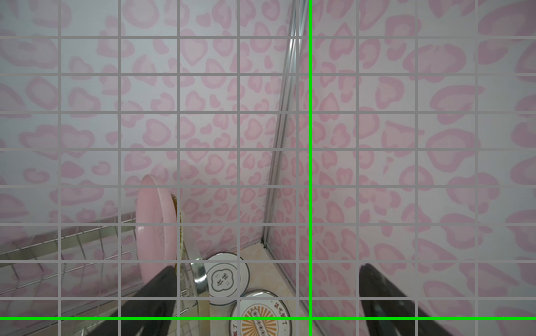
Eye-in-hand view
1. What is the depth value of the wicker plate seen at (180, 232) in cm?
I'd estimate 31.3 centimetres.
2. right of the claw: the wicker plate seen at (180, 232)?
No.
